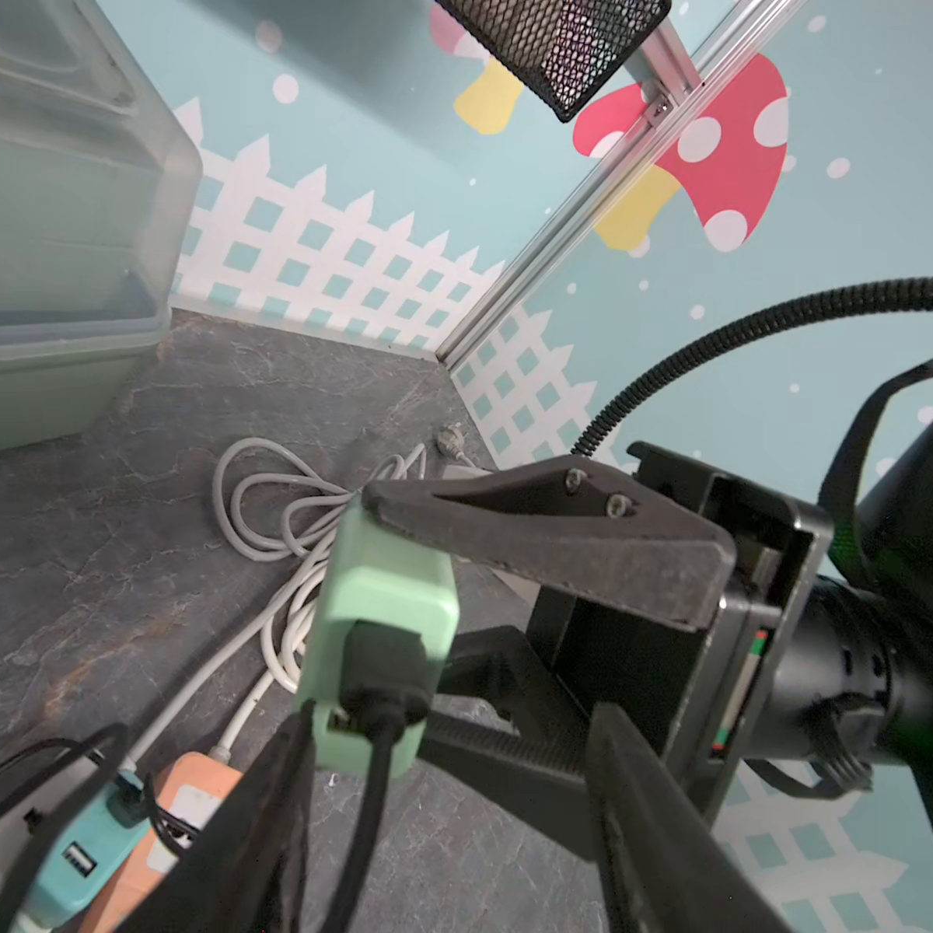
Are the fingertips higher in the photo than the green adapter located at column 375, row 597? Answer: no
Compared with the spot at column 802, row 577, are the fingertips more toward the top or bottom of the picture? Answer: bottom
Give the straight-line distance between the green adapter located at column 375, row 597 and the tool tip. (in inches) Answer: 1.1
